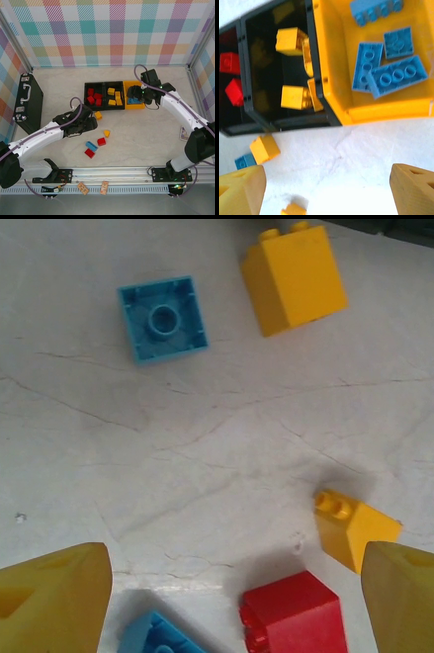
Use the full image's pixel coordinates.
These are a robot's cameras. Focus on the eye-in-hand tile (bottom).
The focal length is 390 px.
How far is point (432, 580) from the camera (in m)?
0.069
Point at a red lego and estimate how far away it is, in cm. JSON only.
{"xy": [293, 614], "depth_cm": 17.5}
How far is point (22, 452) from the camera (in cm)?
16.7
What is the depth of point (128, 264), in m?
0.178
